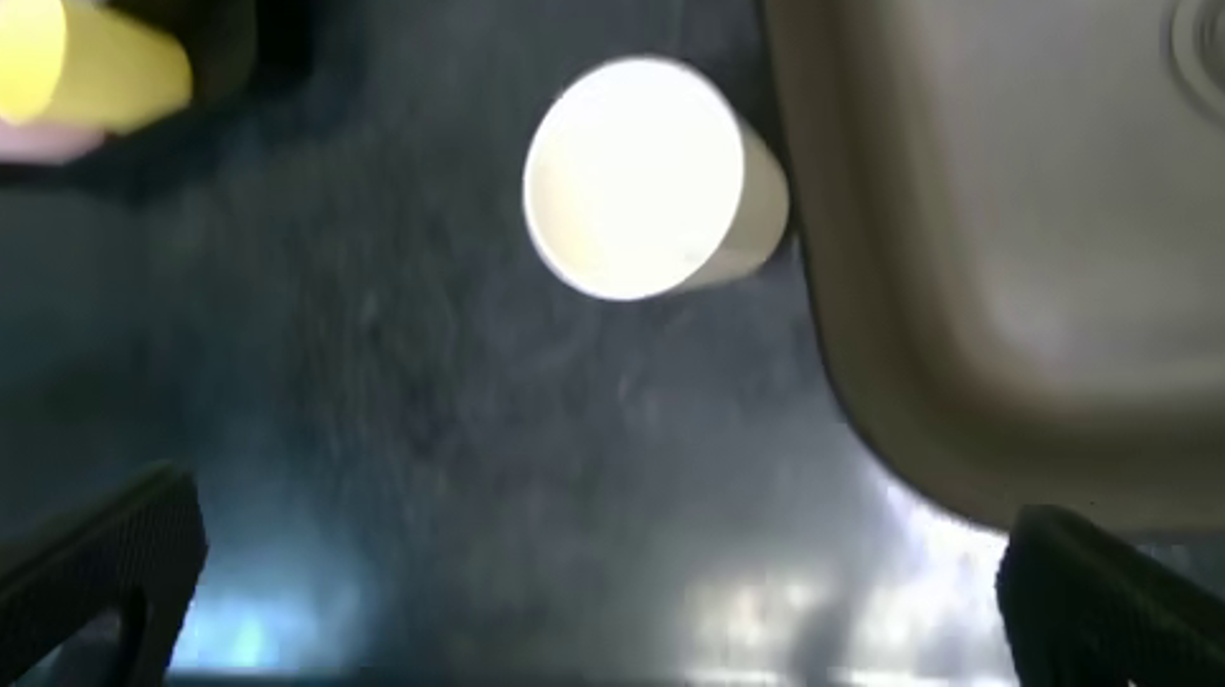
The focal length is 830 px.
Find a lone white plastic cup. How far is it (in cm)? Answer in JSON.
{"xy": [640, 178], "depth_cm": 27.2}
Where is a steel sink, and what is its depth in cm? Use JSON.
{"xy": [1061, 155], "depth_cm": 43.0}
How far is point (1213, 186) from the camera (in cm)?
39.9
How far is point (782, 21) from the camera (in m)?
0.35
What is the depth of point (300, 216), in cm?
45.1
